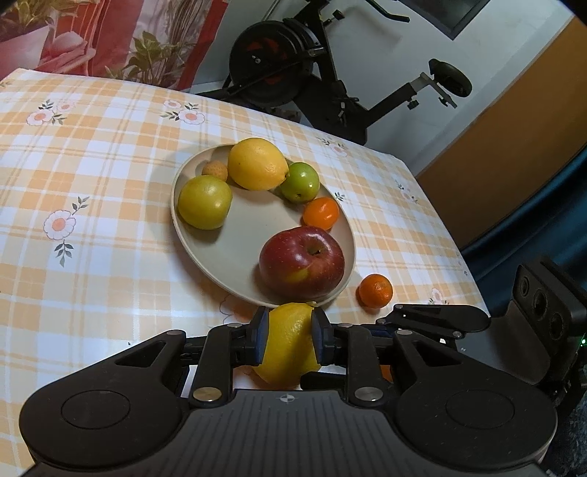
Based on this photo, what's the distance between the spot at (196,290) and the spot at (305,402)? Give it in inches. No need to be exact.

Roughly 7 in in a straight line.

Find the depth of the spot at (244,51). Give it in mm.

Approximately 1119 mm.

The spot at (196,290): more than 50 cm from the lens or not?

No

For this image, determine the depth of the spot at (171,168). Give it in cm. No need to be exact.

Estimated at 26 cm.

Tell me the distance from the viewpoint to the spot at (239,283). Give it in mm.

The depth is 223 mm.

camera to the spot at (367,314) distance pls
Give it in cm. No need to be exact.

Depth: 29 cm.

